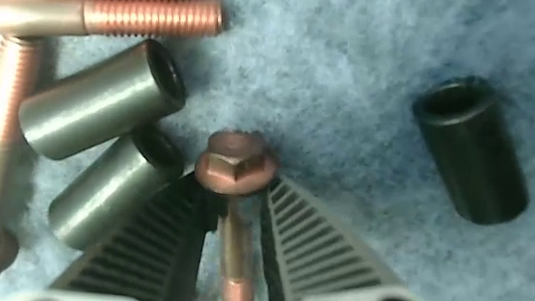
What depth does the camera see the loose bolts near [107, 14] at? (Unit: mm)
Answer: 99 mm.
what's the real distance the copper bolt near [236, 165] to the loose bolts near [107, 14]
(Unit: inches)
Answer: 1.8 in.
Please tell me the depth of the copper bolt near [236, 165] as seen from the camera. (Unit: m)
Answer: 0.105 m.
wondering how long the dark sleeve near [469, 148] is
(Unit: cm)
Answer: 3.8 cm.
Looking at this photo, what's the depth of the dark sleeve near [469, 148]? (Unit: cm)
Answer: 10.1 cm.
